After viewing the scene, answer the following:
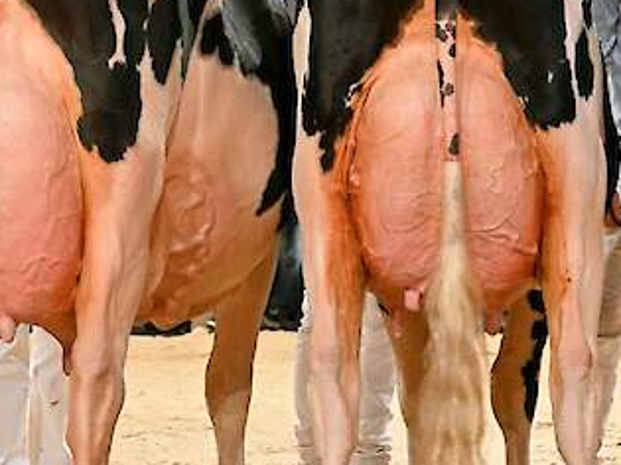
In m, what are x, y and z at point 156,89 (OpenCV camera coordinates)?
(-0.35, -0.32, 4.73)

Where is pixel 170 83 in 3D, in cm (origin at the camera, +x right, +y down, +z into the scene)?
(-32, -34, 478)

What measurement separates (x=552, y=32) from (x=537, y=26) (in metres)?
0.04

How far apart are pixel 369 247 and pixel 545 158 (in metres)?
0.44

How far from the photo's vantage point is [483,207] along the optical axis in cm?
473

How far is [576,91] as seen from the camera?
15.6ft

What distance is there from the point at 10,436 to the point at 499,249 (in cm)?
193

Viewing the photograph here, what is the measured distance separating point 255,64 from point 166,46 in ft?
1.86

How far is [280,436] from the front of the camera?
26.5ft

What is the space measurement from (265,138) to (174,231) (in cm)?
38

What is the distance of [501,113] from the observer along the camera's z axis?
4713 mm

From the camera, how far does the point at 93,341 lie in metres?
4.65

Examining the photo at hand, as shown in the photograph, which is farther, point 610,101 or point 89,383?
point 610,101

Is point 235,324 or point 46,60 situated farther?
point 235,324

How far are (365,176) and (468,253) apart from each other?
287mm

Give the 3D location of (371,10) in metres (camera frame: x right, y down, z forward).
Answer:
(0.14, -0.50, 4.74)

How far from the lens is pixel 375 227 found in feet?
15.6

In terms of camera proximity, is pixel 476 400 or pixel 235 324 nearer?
pixel 476 400

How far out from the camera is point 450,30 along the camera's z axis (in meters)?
4.63

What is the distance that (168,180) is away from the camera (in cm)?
505

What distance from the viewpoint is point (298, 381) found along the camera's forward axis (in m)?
6.22
